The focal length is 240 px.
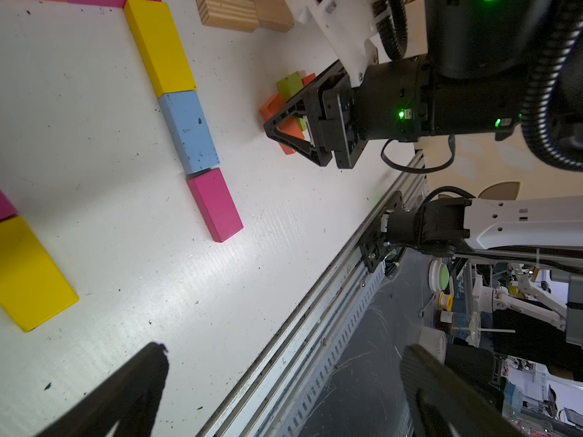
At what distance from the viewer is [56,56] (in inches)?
6.02

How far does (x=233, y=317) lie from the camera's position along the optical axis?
250mm

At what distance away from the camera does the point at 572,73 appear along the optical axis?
0.14 metres

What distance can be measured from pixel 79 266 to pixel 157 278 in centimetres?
5.1

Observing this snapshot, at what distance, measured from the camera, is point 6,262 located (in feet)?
0.43

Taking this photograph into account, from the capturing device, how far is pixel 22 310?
0.14 metres

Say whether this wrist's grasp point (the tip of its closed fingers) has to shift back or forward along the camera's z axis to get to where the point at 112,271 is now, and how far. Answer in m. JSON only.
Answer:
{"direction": "forward", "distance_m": 0.081}

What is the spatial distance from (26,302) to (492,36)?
0.29 meters

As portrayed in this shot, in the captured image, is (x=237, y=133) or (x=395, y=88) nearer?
(x=395, y=88)

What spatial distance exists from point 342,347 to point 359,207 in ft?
0.71

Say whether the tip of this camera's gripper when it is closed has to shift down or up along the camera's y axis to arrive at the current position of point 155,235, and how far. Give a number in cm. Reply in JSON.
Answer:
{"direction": "up", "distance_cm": 3.7}

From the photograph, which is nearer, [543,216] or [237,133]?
[237,133]

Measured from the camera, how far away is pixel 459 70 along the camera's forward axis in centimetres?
15.0

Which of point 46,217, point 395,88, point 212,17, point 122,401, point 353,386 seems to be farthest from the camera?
point 353,386

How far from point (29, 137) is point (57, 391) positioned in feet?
0.50

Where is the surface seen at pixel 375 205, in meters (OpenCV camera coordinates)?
(0.164, -0.023, 0.482)

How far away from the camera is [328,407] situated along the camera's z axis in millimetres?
361

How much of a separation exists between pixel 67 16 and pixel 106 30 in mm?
21

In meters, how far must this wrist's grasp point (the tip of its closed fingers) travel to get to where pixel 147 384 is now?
0.05

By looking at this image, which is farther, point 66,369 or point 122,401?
point 66,369

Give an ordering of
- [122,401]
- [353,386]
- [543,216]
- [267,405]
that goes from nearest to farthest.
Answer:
[122,401]
[267,405]
[543,216]
[353,386]

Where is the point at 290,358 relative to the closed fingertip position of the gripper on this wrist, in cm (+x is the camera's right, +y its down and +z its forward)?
(0.1, 11.5, 21.3)

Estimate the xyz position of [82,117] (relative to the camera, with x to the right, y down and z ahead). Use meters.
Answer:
(-0.143, -0.065, 0.163)

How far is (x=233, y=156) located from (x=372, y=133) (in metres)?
0.14

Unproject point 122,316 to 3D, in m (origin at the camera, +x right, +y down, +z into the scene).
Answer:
(-0.128, 0.069, 0.181)

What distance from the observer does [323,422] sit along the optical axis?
35.4 cm

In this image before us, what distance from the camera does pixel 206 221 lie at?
0.736ft
